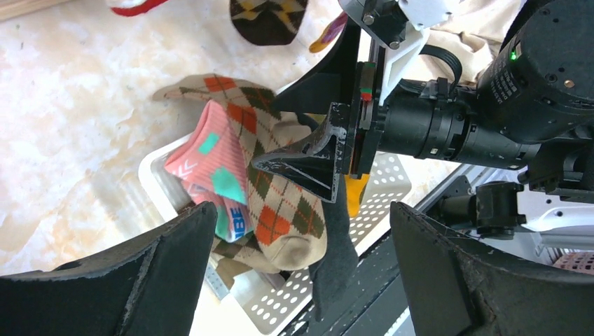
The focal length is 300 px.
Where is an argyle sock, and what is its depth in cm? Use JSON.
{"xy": [285, 208], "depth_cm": 30.3}
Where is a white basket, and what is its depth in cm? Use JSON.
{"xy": [273, 307], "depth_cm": 32.7}
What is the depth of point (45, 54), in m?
0.30
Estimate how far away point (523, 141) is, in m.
0.17
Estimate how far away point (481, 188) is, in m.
0.49
